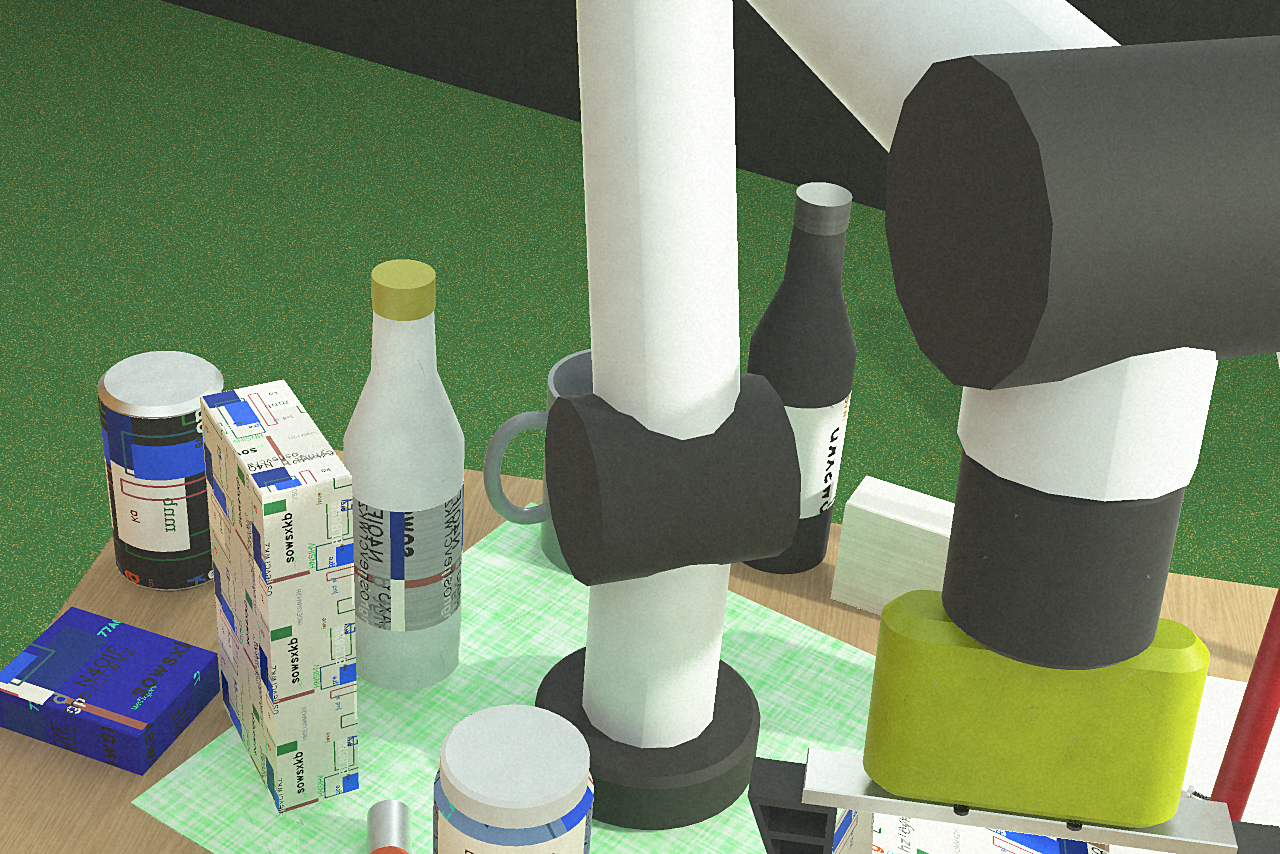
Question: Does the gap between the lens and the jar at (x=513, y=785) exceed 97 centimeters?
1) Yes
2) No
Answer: 2

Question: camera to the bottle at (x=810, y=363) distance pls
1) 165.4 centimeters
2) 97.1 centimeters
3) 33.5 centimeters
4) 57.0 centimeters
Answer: 2

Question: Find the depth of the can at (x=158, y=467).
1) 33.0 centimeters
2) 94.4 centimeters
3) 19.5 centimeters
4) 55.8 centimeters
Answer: 2

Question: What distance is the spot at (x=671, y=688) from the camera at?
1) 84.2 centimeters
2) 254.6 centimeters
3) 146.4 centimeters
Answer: 1

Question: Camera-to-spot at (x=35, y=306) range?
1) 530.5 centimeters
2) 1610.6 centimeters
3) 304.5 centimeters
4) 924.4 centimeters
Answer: 3

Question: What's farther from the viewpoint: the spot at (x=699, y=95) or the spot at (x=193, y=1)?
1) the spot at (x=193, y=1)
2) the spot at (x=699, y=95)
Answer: 1

